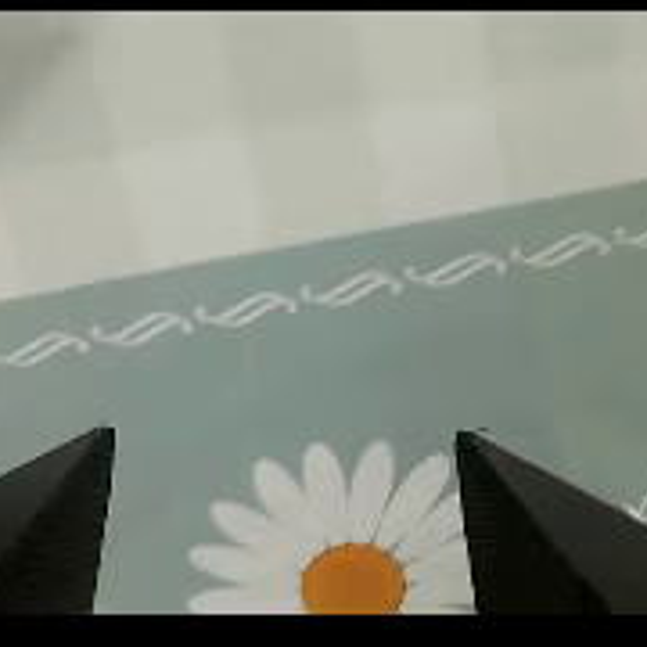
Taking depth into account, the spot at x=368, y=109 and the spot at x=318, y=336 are 0.08 meters apart.
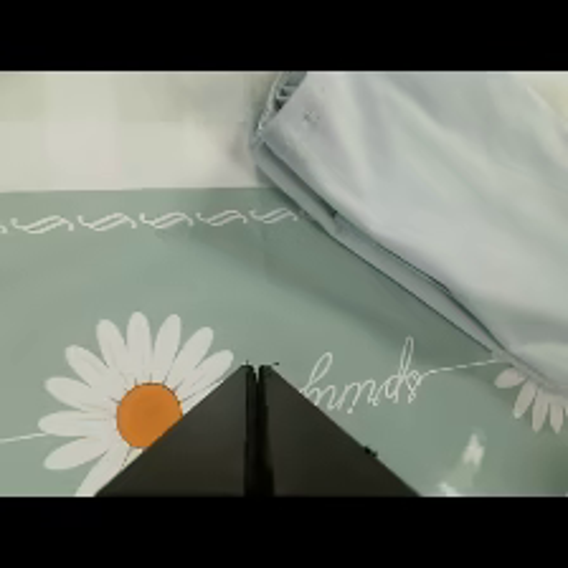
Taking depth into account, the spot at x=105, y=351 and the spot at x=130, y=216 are 0.08 meters apart.
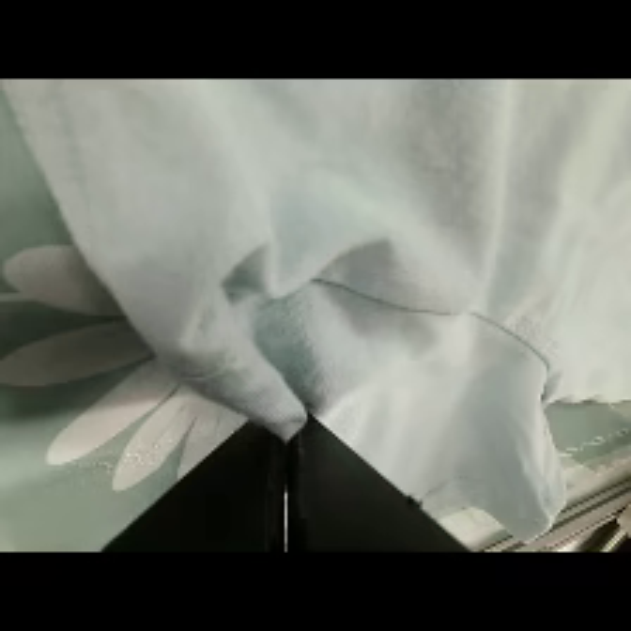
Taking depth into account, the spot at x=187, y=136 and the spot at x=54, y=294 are 0.04 meters apart.
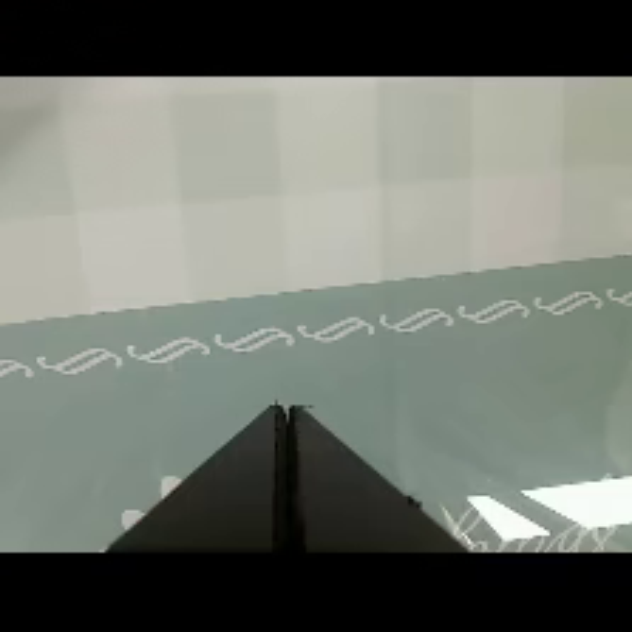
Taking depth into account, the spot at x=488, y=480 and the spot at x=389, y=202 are 0.14 meters apart.
